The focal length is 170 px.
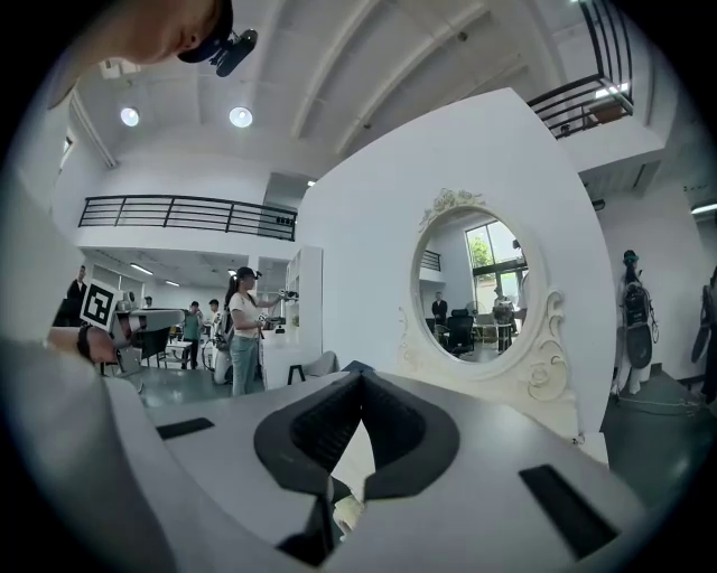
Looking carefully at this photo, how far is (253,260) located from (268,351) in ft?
6.67

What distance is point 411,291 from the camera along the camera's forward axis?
0.74 metres

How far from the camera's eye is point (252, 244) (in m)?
2.80

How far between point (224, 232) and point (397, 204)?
3243mm

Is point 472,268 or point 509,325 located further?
point 472,268

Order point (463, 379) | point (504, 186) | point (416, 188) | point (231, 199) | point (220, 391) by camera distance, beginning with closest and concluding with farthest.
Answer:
point (504, 186)
point (463, 379)
point (416, 188)
point (220, 391)
point (231, 199)

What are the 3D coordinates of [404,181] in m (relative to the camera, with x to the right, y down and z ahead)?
(0.211, -0.530, 0.771)

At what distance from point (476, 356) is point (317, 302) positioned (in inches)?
59.14

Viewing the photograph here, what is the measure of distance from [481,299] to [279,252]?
3.36 m

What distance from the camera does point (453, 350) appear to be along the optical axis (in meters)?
0.61

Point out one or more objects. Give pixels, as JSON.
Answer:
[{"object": "mirror", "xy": [478, 284]}]

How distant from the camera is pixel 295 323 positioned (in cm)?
211.5

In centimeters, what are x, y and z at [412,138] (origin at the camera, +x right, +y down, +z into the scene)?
(26.0, -78.3, 70.7)

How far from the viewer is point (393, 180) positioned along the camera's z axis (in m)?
0.84

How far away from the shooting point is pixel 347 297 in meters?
1.25

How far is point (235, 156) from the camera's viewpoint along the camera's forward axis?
2536 millimetres

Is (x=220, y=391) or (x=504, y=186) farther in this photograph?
(x=220, y=391)

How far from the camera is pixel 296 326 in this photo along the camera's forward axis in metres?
2.07
